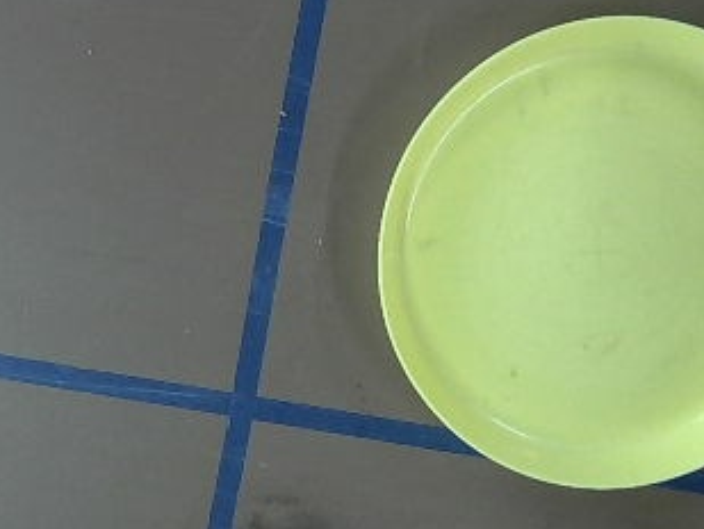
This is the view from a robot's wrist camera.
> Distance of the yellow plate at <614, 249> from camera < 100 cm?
yep
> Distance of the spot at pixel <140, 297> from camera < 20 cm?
nope
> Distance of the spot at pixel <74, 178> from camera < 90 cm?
yep
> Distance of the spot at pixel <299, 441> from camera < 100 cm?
yep
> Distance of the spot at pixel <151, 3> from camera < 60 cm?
yep
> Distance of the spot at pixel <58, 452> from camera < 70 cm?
yep
